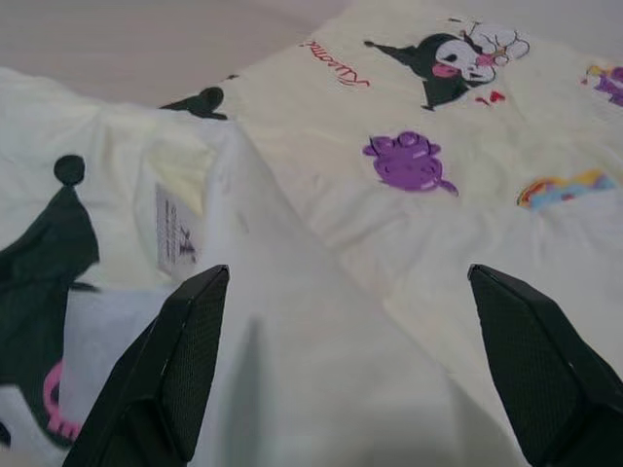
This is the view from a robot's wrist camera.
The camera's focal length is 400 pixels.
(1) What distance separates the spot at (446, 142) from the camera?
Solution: It's about 451mm away.
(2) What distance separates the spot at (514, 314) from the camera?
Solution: It's about 89mm away.
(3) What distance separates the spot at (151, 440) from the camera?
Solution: It's about 69mm away.
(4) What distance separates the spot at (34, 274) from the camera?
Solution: It's about 203mm away.
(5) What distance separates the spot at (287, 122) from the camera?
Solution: It's about 452mm away.
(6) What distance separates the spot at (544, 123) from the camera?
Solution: It's about 499mm away.
